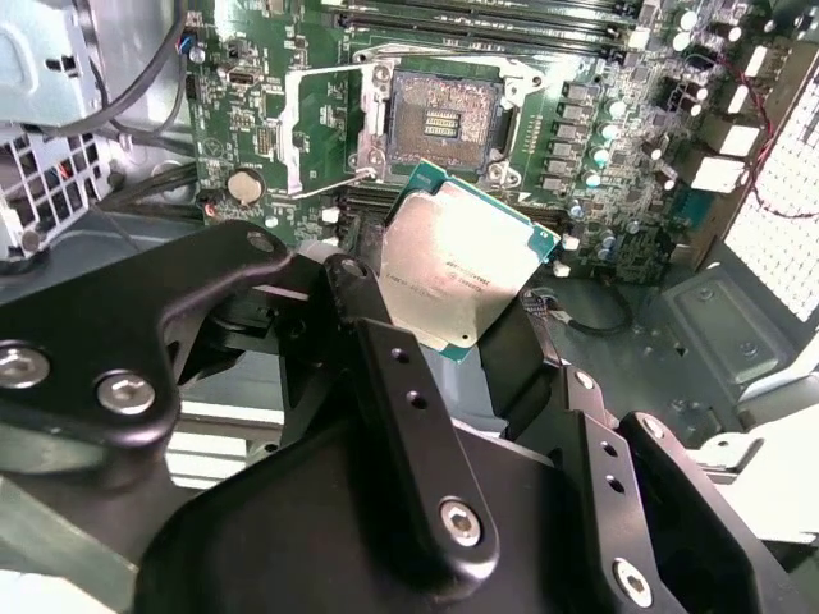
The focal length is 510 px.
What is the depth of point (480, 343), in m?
0.156
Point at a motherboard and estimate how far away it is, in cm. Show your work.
Position in the image: (602, 115)
Opposite edges: (195, 141), (759, 141)
Apparent size = 759 - 195 = 564 px
Actual size ≈ 30.8 cm
Depth = focal length × actual size / apparent size = 510 × 30.8 / 564 = 27.9 cm
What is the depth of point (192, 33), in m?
0.258
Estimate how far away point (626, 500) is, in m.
0.083
